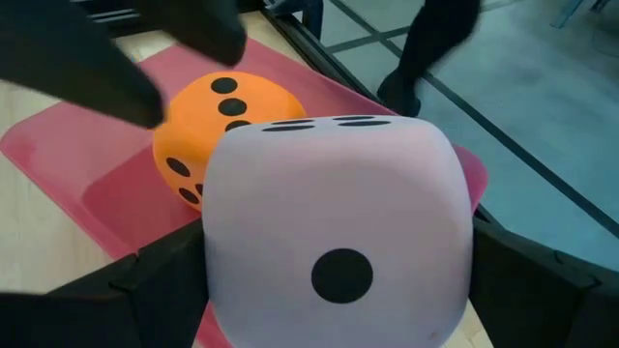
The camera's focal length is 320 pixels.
which direction in depth does the pink die travel to get to the pink tray at (103, 168): farther from the camera or closer to it?
farther
Name the horizontal side of the gripper, as seen in the picture, where the orange cube at (230, 100) is.
left
what move in the camera's directions, left/right, up/down and forward/back, gets the pink tray at (103, 168) to where the orange cube at (230, 100) is? (in centimetres) Positive means right and down and forward.
12.0, -4.2, -6.2
Seen in the photo, is the pink die positioned left or right of the pink tray at (103, 168)?
right
To head to the orange cube at (230, 100), should the pink die move down or up in the image?
up
